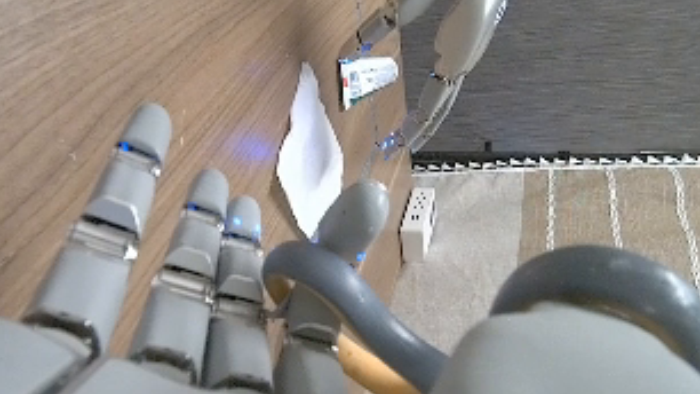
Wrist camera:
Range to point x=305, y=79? 55.6 centimeters
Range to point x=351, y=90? 66.8 centimeters
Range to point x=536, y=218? 101.1 centimeters
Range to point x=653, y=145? 189.4 centimeters
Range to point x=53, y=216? 25.9 centimeters
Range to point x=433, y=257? 99.0 centimeters
